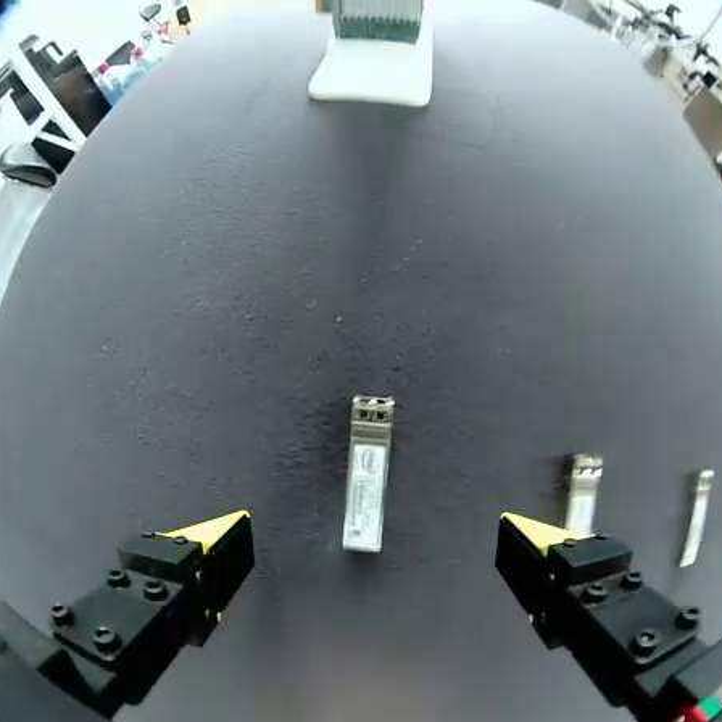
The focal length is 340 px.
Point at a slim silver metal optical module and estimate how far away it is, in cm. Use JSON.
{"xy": [369, 411], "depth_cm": 12.4}
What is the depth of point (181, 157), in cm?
14.8
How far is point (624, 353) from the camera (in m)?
0.14
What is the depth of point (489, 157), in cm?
15.3
